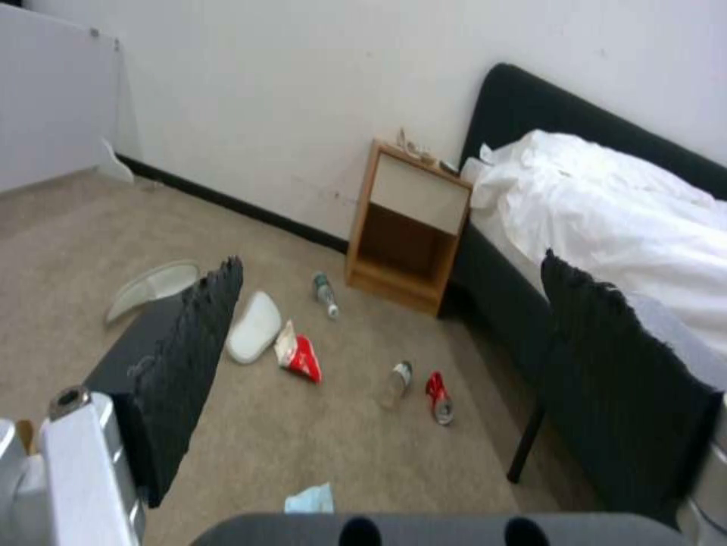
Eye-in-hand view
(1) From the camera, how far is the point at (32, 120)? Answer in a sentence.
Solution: Looking through the camera, the point at (32, 120) is about 1.15 m away.
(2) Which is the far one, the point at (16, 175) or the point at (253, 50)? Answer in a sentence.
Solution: Checking the point at (16, 175) against the point at (253, 50), the farther from the camera turns out to be the point at (253, 50).
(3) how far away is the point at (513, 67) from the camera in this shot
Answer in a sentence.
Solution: The distance from the camera to the point at (513, 67) is 1.57 m.
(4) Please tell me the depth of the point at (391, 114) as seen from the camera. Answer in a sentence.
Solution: The depth of the point at (391, 114) is 1.64 m.
